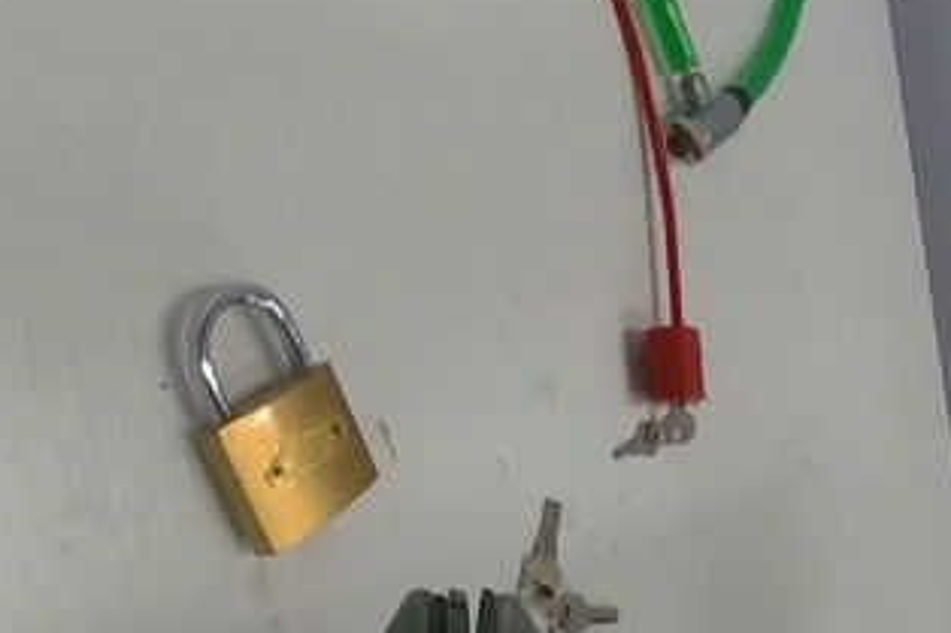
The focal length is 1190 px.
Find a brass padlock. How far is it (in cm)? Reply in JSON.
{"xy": [286, 455], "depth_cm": 33.1}
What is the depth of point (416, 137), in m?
0.40
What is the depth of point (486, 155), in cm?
42.7
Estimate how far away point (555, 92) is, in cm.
46.1
